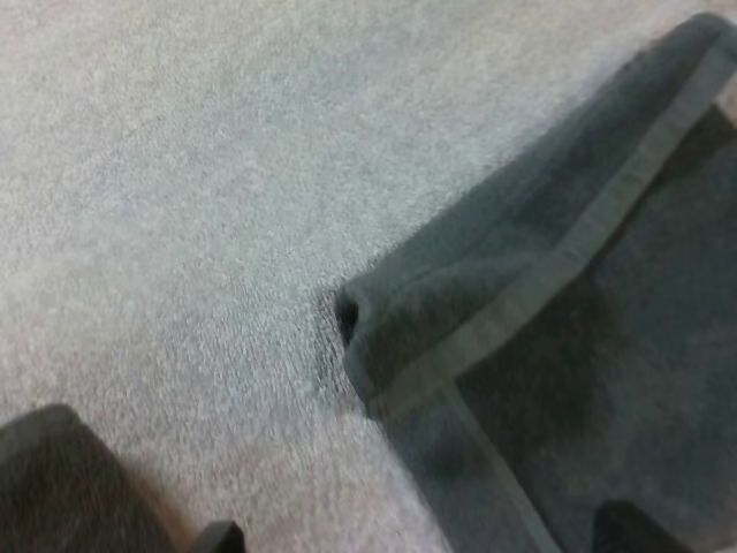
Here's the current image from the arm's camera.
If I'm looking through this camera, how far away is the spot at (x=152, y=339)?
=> Approx. 30.1 cm
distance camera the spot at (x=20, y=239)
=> Approx. 30.5 cm
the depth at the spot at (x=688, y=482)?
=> Approx. 29.5 cm
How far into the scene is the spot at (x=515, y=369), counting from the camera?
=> Approx. 30.0 cm
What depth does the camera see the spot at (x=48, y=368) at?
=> Approx. 29.6 cm
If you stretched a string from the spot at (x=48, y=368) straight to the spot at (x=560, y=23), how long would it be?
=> Approx. 27.7 cm
